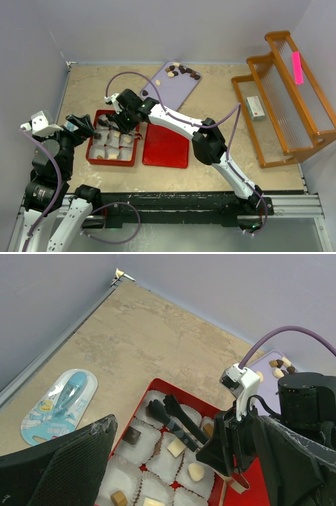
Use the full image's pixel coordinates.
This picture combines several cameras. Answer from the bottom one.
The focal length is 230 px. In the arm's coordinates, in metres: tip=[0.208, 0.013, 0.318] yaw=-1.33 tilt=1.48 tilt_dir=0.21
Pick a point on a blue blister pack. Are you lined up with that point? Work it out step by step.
Blue blister pack: pixel (60, 406)
Where the gripper would land, going straight down: (125, 496)
Gap right in the image ≈ -0.141 m
Gap up in the image ≈ 0.136 m
Image right, in the arm's axes = (cos(yaw), sin(yaw)) = (cos(-1.33), sin(-1.33)) = (0.238, -0.971)
Image up, in the arm's axes = (-sin(yaw), cos(yaw)) = (0.971, 0.238)
Move = gap right × image right + gap up × image up = -0.141 × (0.238, -0.971) + 0.136 × (0.971, 0.238) = (0.098, 0.169) m
New position = tip + move = (0.208, 0.013) + (0.098, 0.169) = (0.306, 0.182) m
Distance to move = √(0.098² + 0.169²) = 0.195 m
Lined up (within 0.02 m)? 0.195 ≥ 0.02, so no
